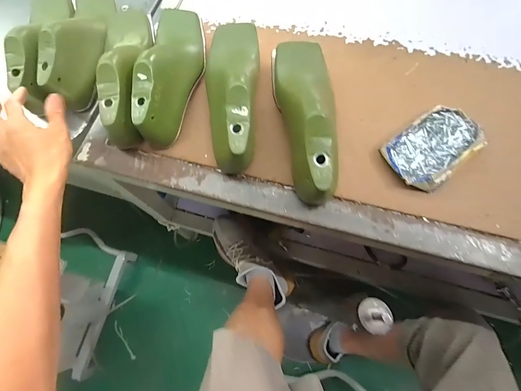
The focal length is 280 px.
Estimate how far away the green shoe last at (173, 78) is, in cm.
41.5
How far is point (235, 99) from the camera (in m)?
0.35
